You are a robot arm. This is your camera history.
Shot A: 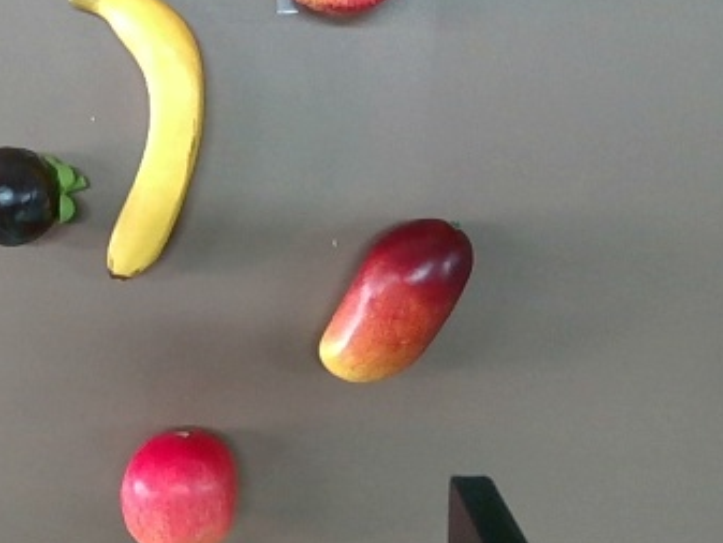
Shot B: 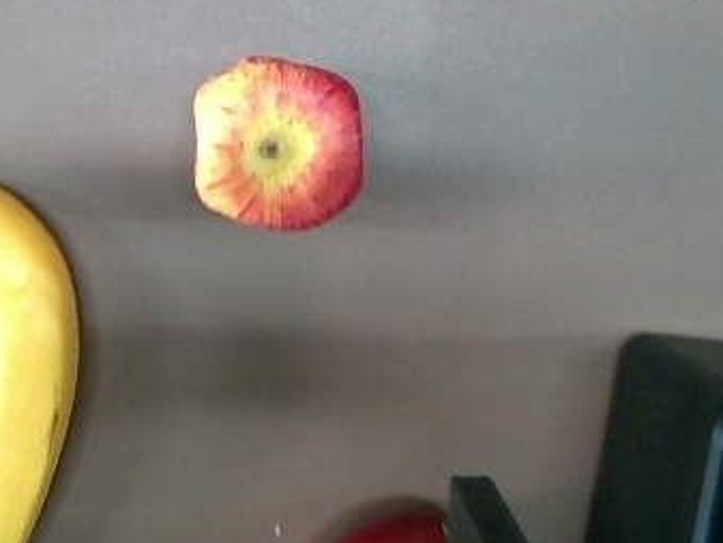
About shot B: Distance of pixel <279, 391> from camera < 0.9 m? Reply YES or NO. YES
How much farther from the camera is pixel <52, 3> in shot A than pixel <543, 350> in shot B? 0.118 m
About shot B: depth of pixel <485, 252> approximately 0.372 m
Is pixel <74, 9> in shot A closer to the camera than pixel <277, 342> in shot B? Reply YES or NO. NO
